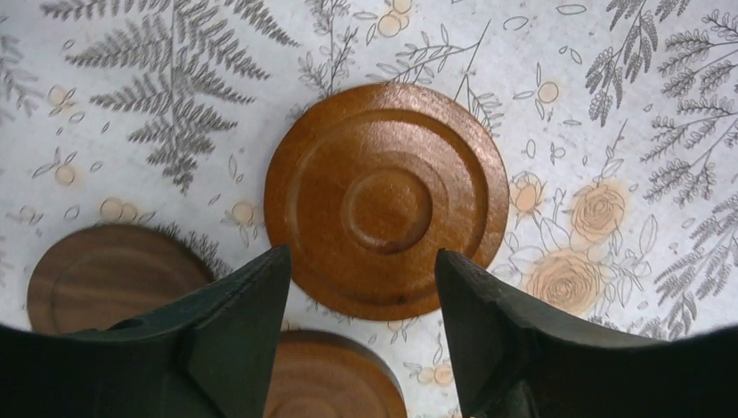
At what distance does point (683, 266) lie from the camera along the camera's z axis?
0.197 meters

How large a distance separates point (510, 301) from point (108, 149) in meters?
0.175

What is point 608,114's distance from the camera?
17.6 cm

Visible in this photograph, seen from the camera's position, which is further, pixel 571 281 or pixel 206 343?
pixel 571 281

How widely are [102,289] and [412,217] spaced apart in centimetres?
15.0

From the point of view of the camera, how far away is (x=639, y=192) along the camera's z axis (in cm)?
18.6

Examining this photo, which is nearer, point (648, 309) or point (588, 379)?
point (588, 379)

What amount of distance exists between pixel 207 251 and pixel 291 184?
0.056 metres

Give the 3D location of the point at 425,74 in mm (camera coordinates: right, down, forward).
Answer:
(25, -59, 168)

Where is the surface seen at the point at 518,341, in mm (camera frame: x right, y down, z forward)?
(28, 24, 70)

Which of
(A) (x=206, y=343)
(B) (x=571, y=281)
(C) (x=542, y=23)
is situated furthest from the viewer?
(B) (x=571, y=281)

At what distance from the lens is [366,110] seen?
0.160m

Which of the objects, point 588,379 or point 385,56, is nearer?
point 588,379

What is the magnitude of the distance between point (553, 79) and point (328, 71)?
0.328 ft

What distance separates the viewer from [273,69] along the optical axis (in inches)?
6.45

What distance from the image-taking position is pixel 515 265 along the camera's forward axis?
0.192 m

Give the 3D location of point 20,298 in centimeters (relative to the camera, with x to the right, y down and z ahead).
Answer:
(-16.9, 4.3, 18.3)

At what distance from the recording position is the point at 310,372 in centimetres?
19.2

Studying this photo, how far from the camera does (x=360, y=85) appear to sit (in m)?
0.167

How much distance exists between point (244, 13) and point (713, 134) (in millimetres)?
221

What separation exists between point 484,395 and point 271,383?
136 mm

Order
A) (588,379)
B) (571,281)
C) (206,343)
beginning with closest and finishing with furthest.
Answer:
(588,379)
(206,343)
(571,281)

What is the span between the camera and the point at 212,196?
17.6 centimetres
